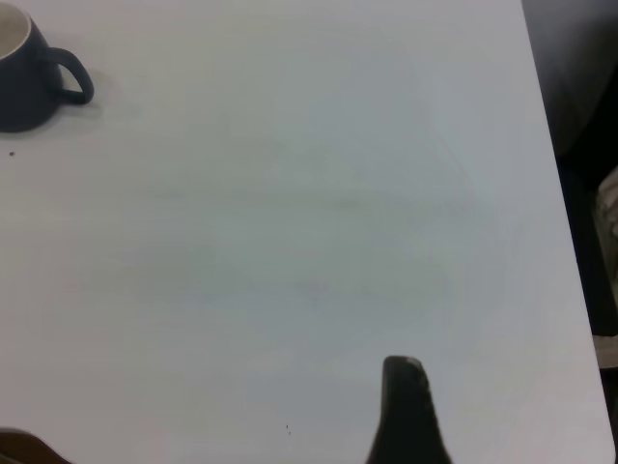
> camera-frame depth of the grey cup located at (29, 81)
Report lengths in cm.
51.1 cm
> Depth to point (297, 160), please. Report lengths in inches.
22.2 in
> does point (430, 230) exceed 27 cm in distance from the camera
yes
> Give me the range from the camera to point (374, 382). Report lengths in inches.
18.4 in
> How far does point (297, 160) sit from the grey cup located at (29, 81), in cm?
24.4 cm
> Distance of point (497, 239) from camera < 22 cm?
no
